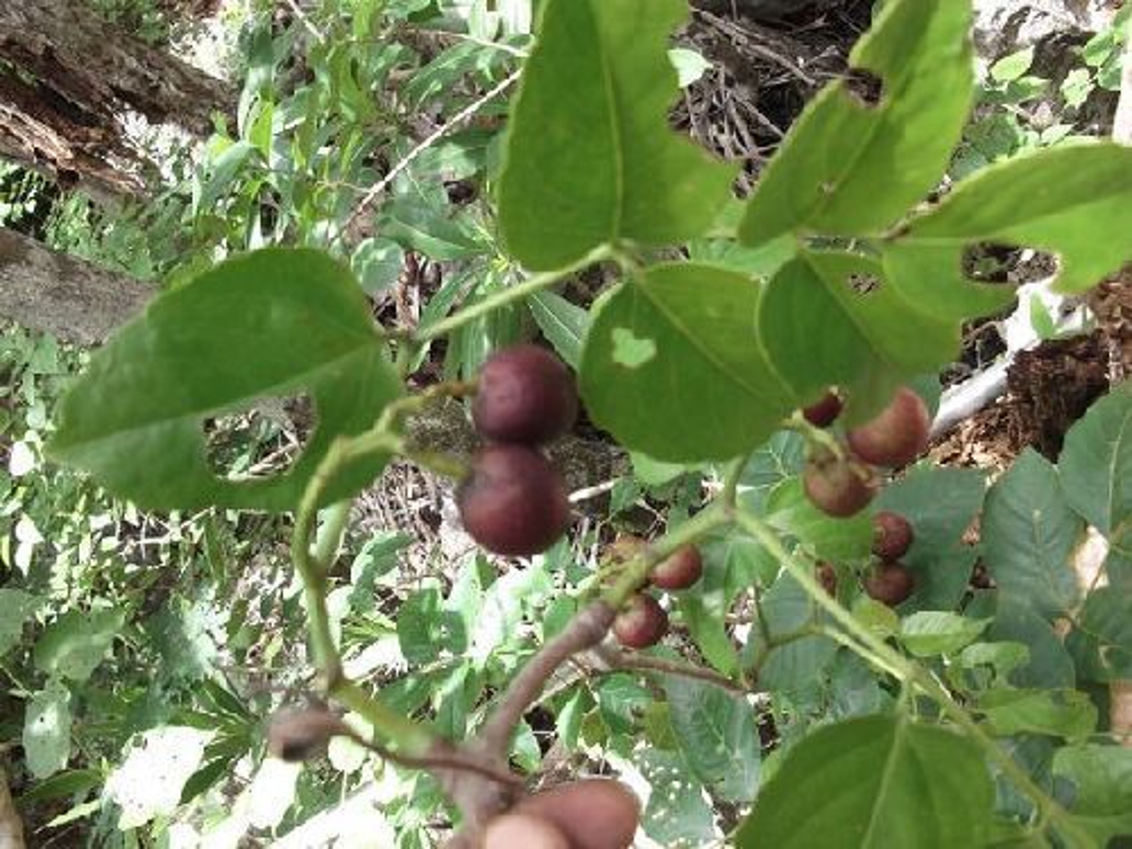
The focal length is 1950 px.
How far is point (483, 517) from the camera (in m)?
0.313
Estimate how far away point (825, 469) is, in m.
0.371
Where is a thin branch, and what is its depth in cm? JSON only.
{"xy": [510, 295], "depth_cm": 31.1}
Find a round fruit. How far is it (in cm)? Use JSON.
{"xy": [512, 501], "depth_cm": 31.2}
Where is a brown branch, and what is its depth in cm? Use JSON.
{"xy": [666, 669], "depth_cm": 41.7}
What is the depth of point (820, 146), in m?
0.294
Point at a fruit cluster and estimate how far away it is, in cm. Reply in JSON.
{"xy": [861, 483], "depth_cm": 37.0}
